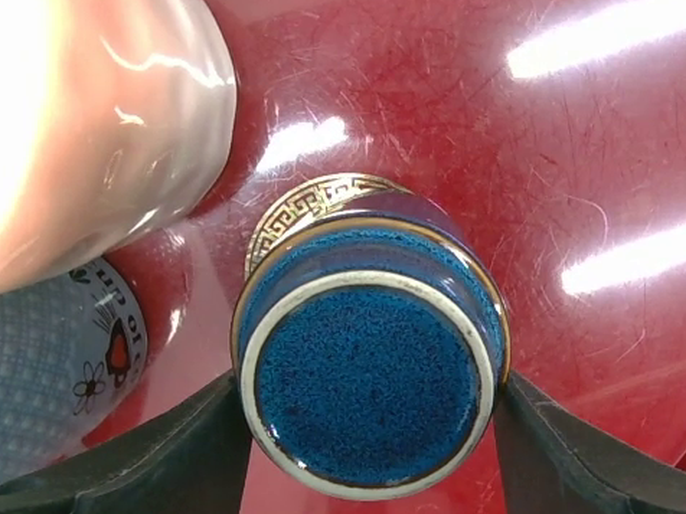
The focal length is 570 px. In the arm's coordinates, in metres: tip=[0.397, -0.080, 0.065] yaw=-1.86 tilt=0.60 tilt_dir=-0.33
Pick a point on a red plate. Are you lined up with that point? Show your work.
Red plate: at (630, 138)
Spot straight below the gripper: (374, 381)
Error right in the picture ~ 0.081 m
Error up in the picture ~ 0.063 m
Picture right, in the arm's axes = (cos(yaw), sin(yaw)) = (cos(-1.86), sin(-1.86)) = (-0.285, -0.958)
Picture up, in the arm's axes = (-sin(yaw), cos(yaw)) = (0.958, -0.285)
Move = error right * picture right + error up * picture up = 0.081 * (-0.285, -0.958) + 0.063 * (0.958, -0.285) = (0.037, -0.096) m
New position = tip + move = (0.397, -0.080) + (0.037, -0.096) = (0.434, -0.176) m
Distance to move = sqrt(0.037**2 + (-0.096)**2) = 0.103 m
Lined up (within 0.02 m)? 0.103 >= 0.02, so no
